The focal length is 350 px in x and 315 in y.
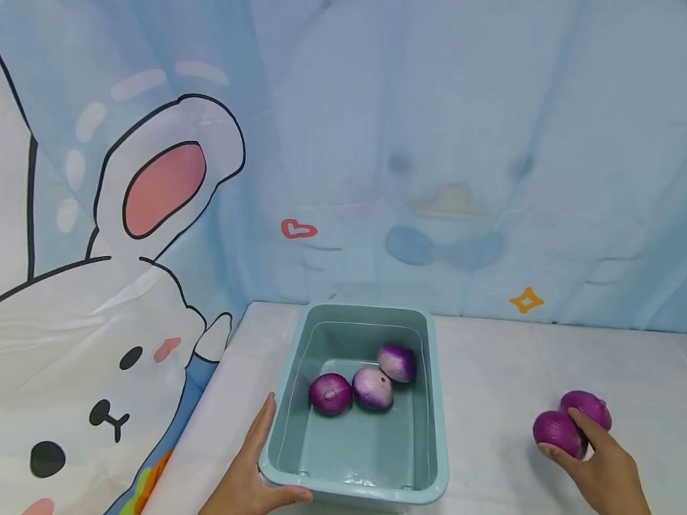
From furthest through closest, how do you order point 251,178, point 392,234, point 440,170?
1. point 392,234
2. point 251,178
3. point 440,170

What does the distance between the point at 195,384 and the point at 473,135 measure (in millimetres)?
678

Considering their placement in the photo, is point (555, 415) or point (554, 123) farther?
point (555, 415)

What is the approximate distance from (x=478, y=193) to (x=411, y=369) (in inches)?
14.19

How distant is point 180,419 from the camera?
612 millimetres

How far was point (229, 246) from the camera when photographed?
72.5cm

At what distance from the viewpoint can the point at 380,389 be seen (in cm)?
61.4

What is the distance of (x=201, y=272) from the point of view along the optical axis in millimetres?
632

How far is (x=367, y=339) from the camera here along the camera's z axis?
68.6 centimetres

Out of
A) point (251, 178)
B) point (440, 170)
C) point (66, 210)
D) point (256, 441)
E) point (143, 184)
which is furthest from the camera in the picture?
point (251, 178)

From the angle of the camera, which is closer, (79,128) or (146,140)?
(79,128)

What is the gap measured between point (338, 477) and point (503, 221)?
530 mm

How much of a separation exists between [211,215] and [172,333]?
23.5cm

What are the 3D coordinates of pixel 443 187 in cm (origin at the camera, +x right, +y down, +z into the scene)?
(16.2, -12.6, 57.1)

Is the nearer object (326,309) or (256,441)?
(256,441)

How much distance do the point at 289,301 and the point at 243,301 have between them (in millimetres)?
118

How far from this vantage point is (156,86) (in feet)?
1.49

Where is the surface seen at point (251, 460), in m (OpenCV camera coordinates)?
(-0.109, 0.268, 0.414)

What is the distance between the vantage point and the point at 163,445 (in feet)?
1.85

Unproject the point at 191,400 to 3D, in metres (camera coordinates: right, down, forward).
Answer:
(-0.283, 0.297, 0.648)

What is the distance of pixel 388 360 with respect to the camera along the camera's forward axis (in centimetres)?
62.6

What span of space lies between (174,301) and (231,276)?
8.13 inches

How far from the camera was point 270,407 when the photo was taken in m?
0.47
